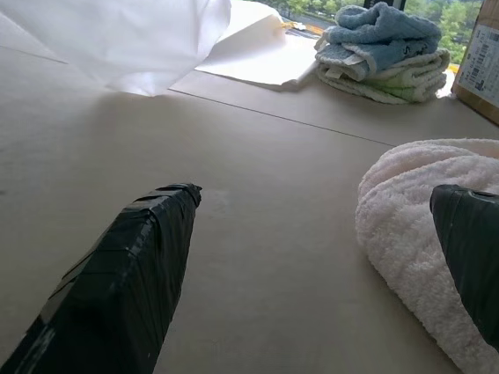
the towel at (372, 39) estimated length (inches): 5.1
the towel at (372, 39) camera distance (inches): 16.5
